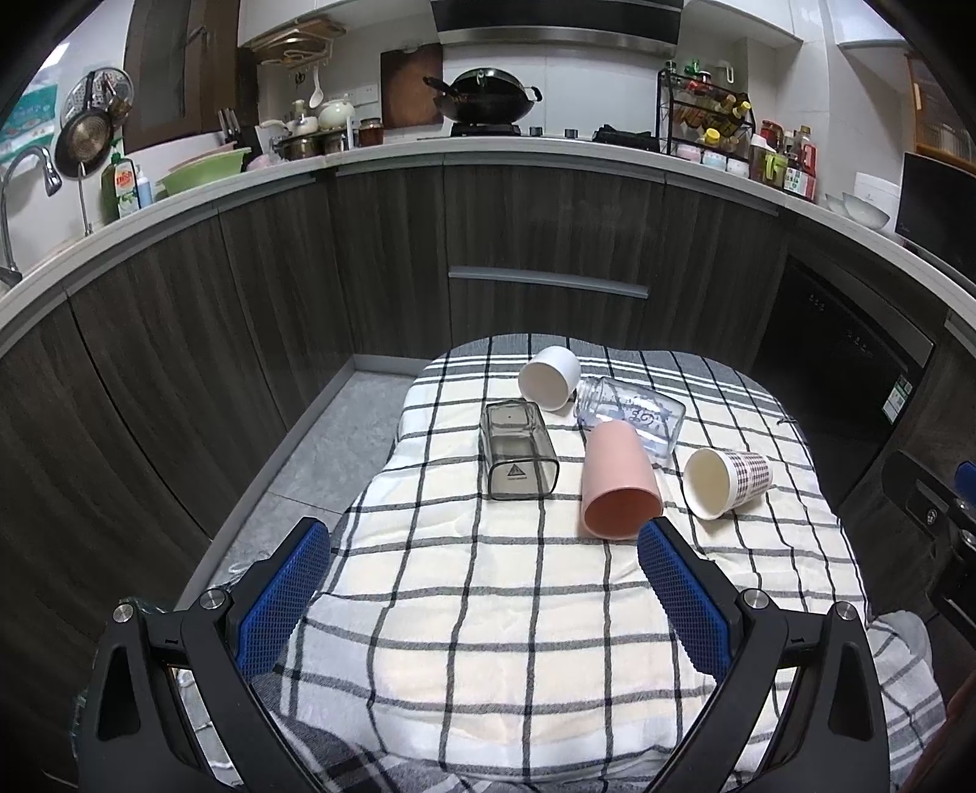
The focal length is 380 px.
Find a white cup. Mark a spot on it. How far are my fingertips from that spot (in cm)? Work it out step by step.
Where the fingertips would meet: at (483, 511), depth ≈ 13.1 cm
White cup: at (549, 377), depth ≈ 44.3 cm
Ahead = object depth - fingertip depth = 44.3 - 13.1 = 31.2 cm
Right of the fingertips ≈ 7.9 cm
Down from the fingertips ≈ -7.9 cm
Total distance = sqrt(ahead^2 + right^2 + down^2) = sqrt(31.2^2 + 7.9^2 + (-7.9)^2) = 33.1 cm
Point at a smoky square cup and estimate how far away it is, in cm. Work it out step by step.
Position in the image: (517, 451)
Edges: (481, 455), (552, 444)
Apparent size = sqrt((552 - 481)^2 + (455 - 444)^2) = 72 px
True size ≈ 7.6 cm
Distance from the camera = focal length * true size / apparent size = 380 * 7.6 / 72 = 40.1 cm
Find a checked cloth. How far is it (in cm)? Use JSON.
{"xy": [488, 579], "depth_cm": 29.9}
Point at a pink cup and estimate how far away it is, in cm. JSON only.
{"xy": [617, 484], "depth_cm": 29.3}
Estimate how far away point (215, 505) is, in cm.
72.2
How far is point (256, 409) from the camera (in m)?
0.858
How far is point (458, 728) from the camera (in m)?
0.196
